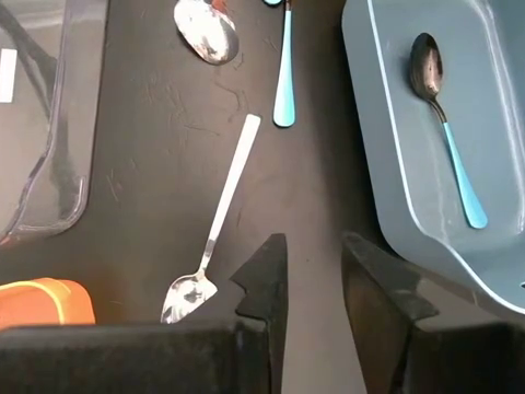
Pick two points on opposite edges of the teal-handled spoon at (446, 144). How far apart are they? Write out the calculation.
Real size ≈ 16.4 cm
Edge pixels: (416, 38), (470, 225)
Size in pixels = √((470 − 416)² + (225 − 38)²) = 195 px
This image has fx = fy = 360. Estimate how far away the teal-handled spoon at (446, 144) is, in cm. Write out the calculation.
Depth = focal length × real size ÷ size in pixels = 360 × 16.4 ÷ 195 = 30.3 cm
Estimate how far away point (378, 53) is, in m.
0.23
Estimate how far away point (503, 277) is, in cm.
23.9
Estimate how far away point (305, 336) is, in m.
0.27
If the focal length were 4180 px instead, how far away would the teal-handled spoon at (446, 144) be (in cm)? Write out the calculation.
Depth = focal length × real size ÷ size in pixels = 4180 × 16.4 ÷ 195 = 351.5 cm
